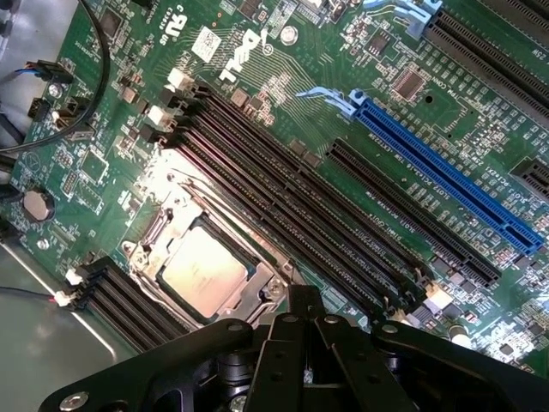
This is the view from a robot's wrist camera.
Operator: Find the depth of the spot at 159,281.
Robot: approximately 20 centimetres
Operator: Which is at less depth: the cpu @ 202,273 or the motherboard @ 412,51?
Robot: the motherboard
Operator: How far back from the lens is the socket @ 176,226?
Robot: approximately 18 centimetres
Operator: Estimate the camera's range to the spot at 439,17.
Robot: approximately 12 centimetres
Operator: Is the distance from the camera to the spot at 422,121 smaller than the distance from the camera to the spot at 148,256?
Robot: yep
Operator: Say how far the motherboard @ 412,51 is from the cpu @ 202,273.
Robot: approximately 15 centimetres
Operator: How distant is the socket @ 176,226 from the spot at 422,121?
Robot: approximately 13 centimetres
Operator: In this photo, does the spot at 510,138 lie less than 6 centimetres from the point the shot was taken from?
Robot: nope
